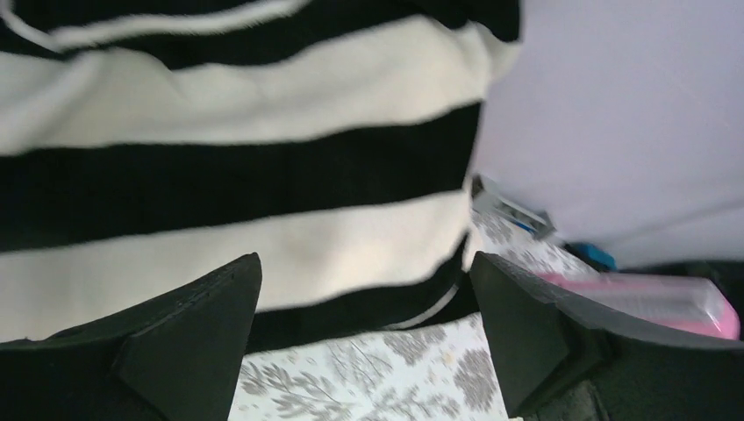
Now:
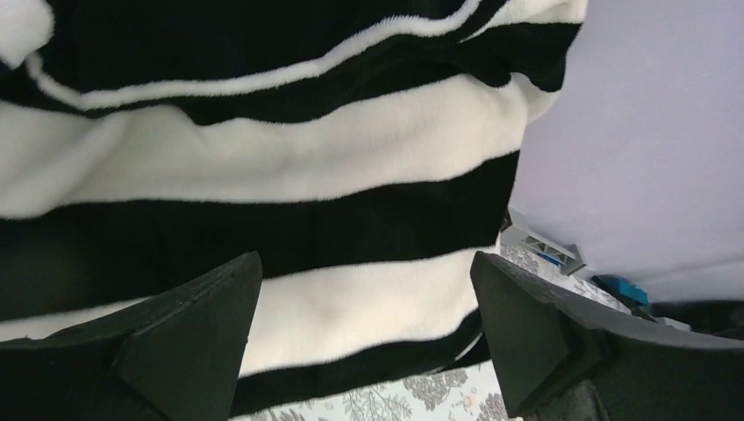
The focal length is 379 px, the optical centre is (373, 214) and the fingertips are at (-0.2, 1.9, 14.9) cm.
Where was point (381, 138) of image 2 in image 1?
[349, 79]
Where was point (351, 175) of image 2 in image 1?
[322, 117]
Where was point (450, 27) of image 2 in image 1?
out of view
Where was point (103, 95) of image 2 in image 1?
[75, 31]
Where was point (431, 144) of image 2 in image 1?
[397, 87]
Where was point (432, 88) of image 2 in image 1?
[394, 27]
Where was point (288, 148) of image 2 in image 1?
[259, 90]
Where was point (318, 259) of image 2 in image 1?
[292, 202]
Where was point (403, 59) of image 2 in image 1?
out of view
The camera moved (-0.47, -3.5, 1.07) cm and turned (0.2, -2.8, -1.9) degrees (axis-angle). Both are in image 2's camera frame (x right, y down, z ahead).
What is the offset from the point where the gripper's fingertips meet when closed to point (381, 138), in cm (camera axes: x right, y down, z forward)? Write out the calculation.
In image 1: (349, 79)
Lens distortion: small
Without the rotation = (349, 79) rotated by (-0.2, 2.8, 1.9) degrees = (372, 80)
Shift in y = 80 - 138 = -58 px
Pixels from centre = 80 - 214 = -134 px
Depth = (focal length * move down - pixels from centre * move ahead) / shift = (379 * (-3.5) - (-134) * 1.07) / (-58) = (-1326.5 - (-143.38)) / (-58) = -1183.12 / (-58) = 20.4 cm
Right of the camera = (x - centre x) * depth / focal length = (381 - 373) * 20.4 / 379 = 0.4 cm
Down from the camera = (y - centre y) * depth / focal length = (138 - 214) * 20.4 / 379 = -4.1 cm
From the fingertips = (right, down, depth) - fingertips = (0.4, -4.1, 20.4) - (-0.2, 1.9, 14.9) = (0.6, -6.0, 5.5) cm
Would the fingertips close on that exact spot? no
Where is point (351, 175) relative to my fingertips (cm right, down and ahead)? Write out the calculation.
In image 1: (322, 117)
Lens distortion: small
Without the rotation = (322, 117) rotated by (-0.2, 2.8, 1.9) degrees = (344, 118)
Shift in y = 118 - 175 = -57 px
Pixels from centre = 118 - 214 = -96 px
Depth = (focal length * move down - pixels from centre * move ahead) / shift = (379 * (-3.5) - (-96) * 1.07) / (-57) = (-1326.5 - (-102.72)) / (-57) = -1223.78 / (-57) = 21.5 cm
Right of the camera = (x - centre x) * depth / focal length = (351 - 373) * 21.5 / 379 = -1.2 cm
Down from the camera = (y - centre y) * depth / focal length = (175 - 214) * 21.5 / 379 = -2.2 cm
From the fingertips = (right, down, depth) - fingertips = (-1.2, -2.2, 21.5) - (-0.2, 1.9, 14.9) = (-1.0, -4.1, 6.6) cm
Would the fingertips close on that exact spot? no
